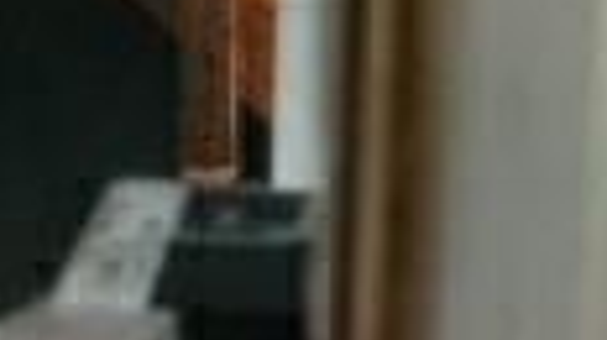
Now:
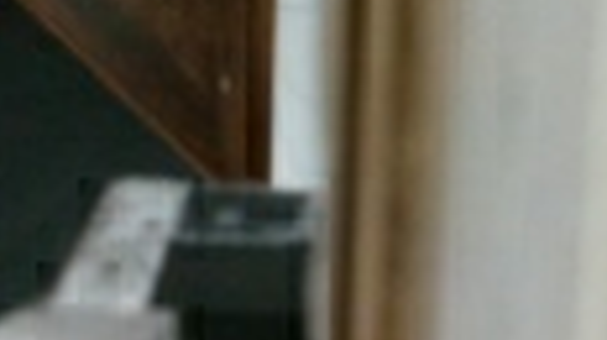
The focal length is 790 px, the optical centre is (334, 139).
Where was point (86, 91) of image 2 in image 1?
[140, 28]
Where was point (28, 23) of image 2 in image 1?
out of view
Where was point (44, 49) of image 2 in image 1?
out of view
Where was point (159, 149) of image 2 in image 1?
hidden
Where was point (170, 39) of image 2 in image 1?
out of view
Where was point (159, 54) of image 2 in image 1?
out of view
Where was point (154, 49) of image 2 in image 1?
out of view
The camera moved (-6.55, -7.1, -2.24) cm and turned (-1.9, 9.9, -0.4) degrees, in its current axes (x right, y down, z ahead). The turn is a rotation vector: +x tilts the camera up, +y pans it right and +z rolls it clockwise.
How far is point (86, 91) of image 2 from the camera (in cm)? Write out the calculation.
Match in image 1: (140, 28)
Lens distortion: small
With the camera's turn undone = (140, 28) rotated by (1.9, -9.9, 0.4) degrees = (-13, -8)
Disparity in x = -13 − 86 = -99 px
Pixels from centre = -13 − 334 = -347 px
Depth = (focal length × move right − pixels from centre × move ahead) ÷ disparity = (790 × (-6.55) − (-347) × (-2.24)) ÷ (-99) = (-5174.5 − 777.28) ÷ (-99) = -5951.78 ÷ (-99) = 60.1 cm
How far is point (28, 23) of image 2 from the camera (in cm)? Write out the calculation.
Match in image 1: out of view, so can't triangulate
Estimated depth ≈ 58.3 cm
